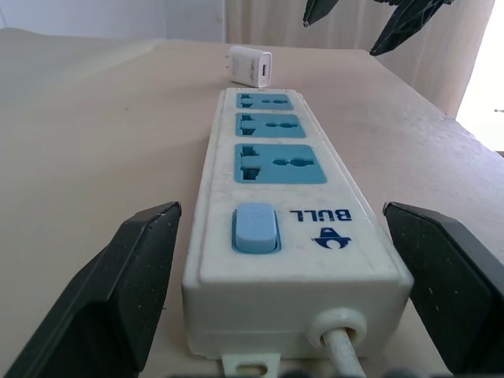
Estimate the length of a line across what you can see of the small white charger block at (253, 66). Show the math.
True span ≈ 4.7 cm
Edge pixels: (230, 63), (271, 70)
Span in the image = √((271 − 230)² + (70 − 63)²) = 42 px
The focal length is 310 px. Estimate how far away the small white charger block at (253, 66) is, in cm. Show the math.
Depth = focal length × true span ÷ span in the image = 310 × 4.7 ÷ 42 = 34.7 cm
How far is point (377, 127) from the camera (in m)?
0.254
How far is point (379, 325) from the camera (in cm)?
8.2
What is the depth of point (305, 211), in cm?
9.4
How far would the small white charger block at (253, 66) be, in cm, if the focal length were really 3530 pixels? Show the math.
Depth = focal length × true span ÷ span in the image = 3530 × 4.7 ÷ 42 = 395.0 cm
